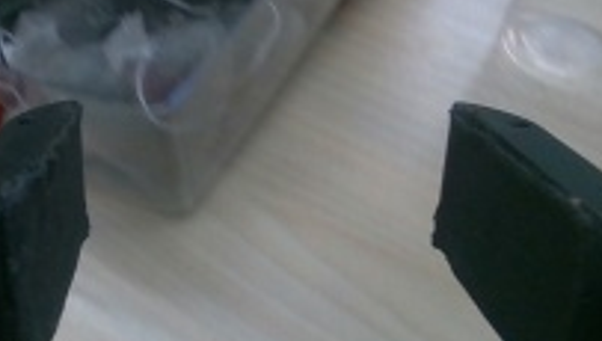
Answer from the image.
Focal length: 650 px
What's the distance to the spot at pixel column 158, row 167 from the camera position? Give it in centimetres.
It's about 17.5 centimetres away.

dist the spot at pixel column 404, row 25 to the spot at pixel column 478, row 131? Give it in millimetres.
roughly 186 millimetres

